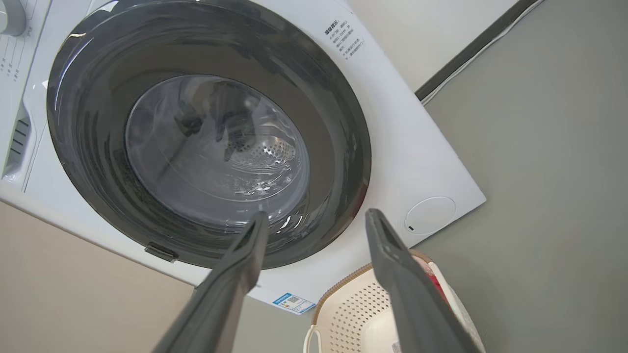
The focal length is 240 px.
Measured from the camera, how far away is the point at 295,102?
303 millimetres

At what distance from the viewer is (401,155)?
1.301 ft

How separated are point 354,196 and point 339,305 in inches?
10.85

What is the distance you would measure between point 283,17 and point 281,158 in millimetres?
223

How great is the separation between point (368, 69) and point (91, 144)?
0.412 meters

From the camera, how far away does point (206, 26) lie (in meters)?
0.251

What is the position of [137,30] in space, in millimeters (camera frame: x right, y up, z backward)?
(-191, 158, -252)

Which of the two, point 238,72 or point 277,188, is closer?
point 238,72

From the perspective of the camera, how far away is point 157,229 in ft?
1.497

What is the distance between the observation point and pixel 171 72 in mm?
294

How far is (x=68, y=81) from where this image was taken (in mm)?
279

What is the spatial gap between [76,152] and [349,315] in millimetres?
577

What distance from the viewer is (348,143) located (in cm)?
33.6

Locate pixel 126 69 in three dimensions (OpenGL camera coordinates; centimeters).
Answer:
(-22.7, 12.9, -28.5)

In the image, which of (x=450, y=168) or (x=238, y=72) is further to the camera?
(x=450, y=168)

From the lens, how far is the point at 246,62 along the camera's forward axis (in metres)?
0.276

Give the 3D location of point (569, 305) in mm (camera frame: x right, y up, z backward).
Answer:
(385, -195, -338)

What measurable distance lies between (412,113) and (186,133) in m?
0.360

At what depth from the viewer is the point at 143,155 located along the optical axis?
392mm

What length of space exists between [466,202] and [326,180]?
11.71 inches
